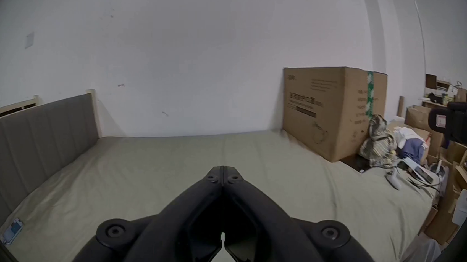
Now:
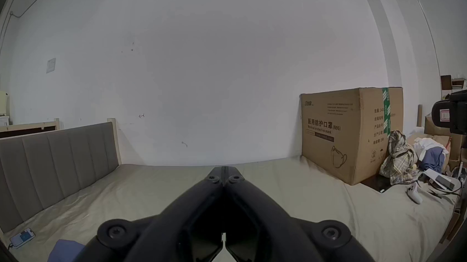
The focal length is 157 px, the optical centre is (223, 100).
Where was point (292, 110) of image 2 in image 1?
[274, 83]
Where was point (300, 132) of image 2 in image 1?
[281, 105]
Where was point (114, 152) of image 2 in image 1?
[94, 125]
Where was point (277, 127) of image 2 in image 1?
[259, 98]
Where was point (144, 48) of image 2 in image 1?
[125, 14]
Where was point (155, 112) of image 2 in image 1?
[135, 81]
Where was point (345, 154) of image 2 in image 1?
[326, 130]
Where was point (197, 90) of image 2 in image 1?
[178, 58]
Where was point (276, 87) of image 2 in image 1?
[260, 58]
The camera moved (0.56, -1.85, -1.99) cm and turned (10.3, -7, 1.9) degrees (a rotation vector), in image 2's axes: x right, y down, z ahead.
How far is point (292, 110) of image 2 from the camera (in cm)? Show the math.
Match in image 1: (274, 83)
Lens distortion: small
Corrected for the turn = (274, 83) rotated by (-10.3, 7, -1.9) degrees = (296, 109)
Parallax in x = 296 - 292 = 4 px, too small to triangulate
Depth by eye: about 115.1 cm
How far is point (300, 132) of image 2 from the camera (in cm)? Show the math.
Match in image 1: (281, 105)
Lens distortion: too large to triangulate
Depth by eye: about 115.1 cm
